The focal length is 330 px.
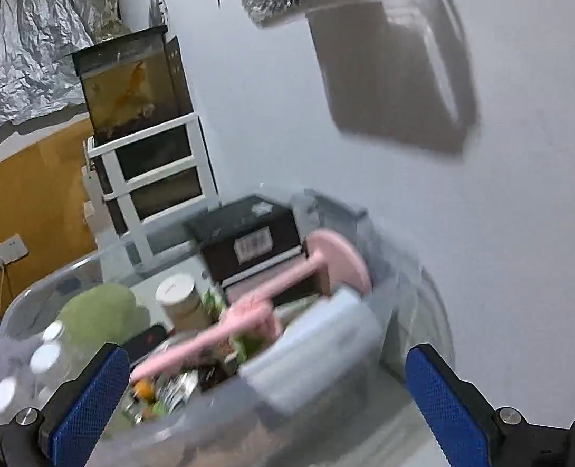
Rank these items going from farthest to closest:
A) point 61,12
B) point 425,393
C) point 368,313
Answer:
point 61,12 > point 368,313 > point 425,393

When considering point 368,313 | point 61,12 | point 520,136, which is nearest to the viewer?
point 520,136

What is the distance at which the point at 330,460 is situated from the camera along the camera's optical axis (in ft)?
0.970

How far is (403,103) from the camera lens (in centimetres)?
22.2

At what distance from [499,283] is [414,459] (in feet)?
0.721

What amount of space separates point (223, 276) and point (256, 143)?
0.214 m

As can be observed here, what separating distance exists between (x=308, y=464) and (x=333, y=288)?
20.1 cm

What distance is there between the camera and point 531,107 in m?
0.142

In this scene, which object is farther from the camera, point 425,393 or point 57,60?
point 57,60

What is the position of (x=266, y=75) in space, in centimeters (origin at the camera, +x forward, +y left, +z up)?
(35.1, 2.3, 18.5)

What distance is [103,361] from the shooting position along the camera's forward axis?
0.082 m

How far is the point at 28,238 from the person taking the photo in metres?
0.893

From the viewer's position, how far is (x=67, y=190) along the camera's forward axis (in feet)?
3.141

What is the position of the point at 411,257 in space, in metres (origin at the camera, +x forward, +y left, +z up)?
(0.278, -0.112, -0.021)

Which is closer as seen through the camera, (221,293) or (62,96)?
(221,293)

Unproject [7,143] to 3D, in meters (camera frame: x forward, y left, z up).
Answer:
(0.761, 0.931, 0.324)

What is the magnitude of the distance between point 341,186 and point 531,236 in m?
0.190

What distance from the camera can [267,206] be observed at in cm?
34.4

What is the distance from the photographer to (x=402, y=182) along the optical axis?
25.8cm

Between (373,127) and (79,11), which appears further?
(79,11)

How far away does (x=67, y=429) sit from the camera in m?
0.055

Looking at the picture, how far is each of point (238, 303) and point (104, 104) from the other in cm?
51.2

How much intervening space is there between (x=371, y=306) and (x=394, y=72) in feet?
0.611
